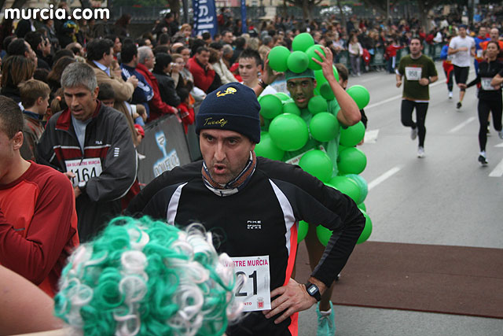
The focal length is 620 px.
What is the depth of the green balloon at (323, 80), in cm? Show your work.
Edges: (315, 79), (337, 72)
Real size ≈ 19.5 cm
Size in pixels = √((337 - 315)² + (79 - 72)²) = 23 px
Depth = focal length × real size / size in pixels = 620 × 19.5 / 23 = 525.7 cm
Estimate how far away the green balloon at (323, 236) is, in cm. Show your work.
Edges: (316, 227), (331, 235)
Real size ≈ 12.7 cm
Size in pixels = √((331 - 316)² + (235 - 227)²) = 17 px
Depth = focal length × real size / size in pixels = 620 × 12.7 / 17 = 463.2 cm
